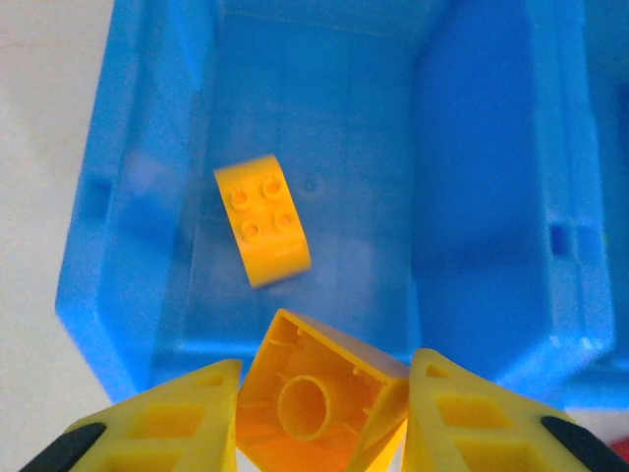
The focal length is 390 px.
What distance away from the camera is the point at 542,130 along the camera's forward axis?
0.428 feet

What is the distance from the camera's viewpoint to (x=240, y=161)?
0.741 ft

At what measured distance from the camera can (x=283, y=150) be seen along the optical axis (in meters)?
0.231

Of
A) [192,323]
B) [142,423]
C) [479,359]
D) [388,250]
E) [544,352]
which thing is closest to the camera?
[142,423]

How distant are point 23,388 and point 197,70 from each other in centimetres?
18.2

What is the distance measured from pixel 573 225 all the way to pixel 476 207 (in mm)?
44

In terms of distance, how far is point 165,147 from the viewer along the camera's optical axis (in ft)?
0.500

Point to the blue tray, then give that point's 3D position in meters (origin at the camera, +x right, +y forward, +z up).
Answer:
(472,197), at (0.069, 0.169, 0.017)

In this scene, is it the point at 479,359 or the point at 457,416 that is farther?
the point at 479,359

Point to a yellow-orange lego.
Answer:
[314,398]

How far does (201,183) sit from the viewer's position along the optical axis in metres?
0.216

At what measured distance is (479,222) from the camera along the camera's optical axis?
162 millimetres

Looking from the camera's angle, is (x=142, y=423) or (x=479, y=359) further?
(x=479, y=359)

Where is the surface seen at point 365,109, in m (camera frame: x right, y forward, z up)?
(0.031, 0.242, 0.079)

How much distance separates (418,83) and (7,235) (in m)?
0.253

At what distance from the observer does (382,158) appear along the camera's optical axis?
9.36 inches

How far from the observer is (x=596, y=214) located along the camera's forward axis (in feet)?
0.415

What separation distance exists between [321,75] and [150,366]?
191mm

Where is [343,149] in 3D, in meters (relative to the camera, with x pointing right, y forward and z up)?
(0.017, 0.236, 0.052)
